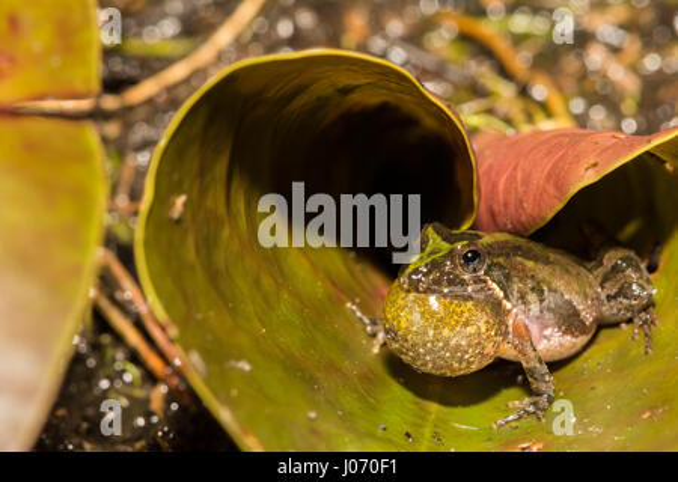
I'd like the distance from the camera to the frog. -> The frog has a depth from the camera of 4.6 inches.
the depth at the curled lily pad near (296, 292)? -> In camera coordinates, the curled lily pad near (296, 292) has a depth of 4.4 inches.
Distance from the spot at (567, 36) to the spot at (217, 372)? -> Measured point to point, the spot at (217, 372) and the spot at (567, 36) are 3.9 inches apart.
Estimate the distance between the camera and the thin stick near (510, 61). -> The camera sees the thin stick near (510, 61) at a depth of 6.3 inches.
The spot at (454, 270): more than 7.3 inches from the lens or not? True or false? -> False
Estimate the camera's range to the spot at (217, 372). -> The distance from the camera to the spot at (217, 372) is 3.6 inches.
What's the depth to the spot at (529, 73)? -> The image puts the spot at (529, 73) at a depth of 6.3 inches.
